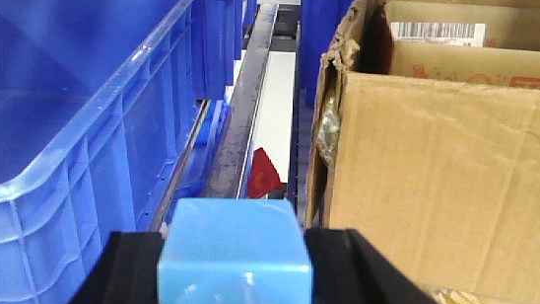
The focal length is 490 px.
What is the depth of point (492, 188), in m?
0.318
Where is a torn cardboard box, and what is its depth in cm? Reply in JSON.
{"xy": [429, 161], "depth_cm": 32.0}
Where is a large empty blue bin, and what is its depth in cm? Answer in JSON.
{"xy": [65, 161], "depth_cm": 27.2}
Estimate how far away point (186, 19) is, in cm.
55.2
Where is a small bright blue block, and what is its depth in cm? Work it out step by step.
Position in the image: (232, 244)
Edge pixels: (165, 247), (310, 268)
Apparent size = √((310 - 165)² + (268 - 247)²) = 147 px
Actual size ≈ 2.8 cm
Distance = focal length × actual size / apparent size = 490 × 2.8 / 147 = 9.3 cm
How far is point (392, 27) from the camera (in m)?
0.564
